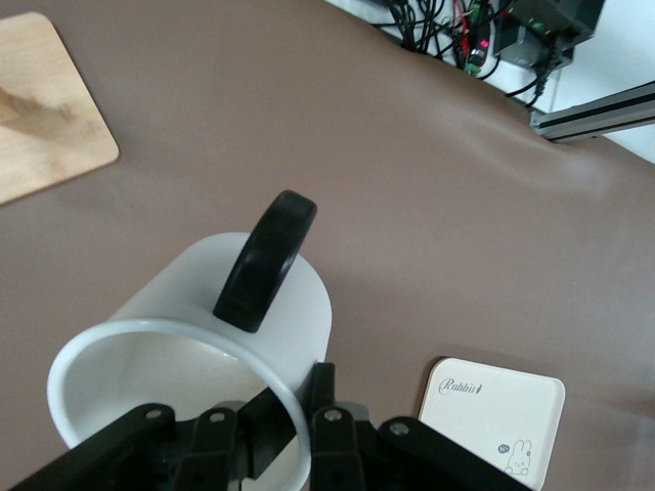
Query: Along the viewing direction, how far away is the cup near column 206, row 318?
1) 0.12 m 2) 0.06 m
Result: 1
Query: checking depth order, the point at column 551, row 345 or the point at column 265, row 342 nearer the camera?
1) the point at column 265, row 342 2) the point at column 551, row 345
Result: 1
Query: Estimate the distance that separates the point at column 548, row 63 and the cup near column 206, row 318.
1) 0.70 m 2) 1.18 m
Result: 1
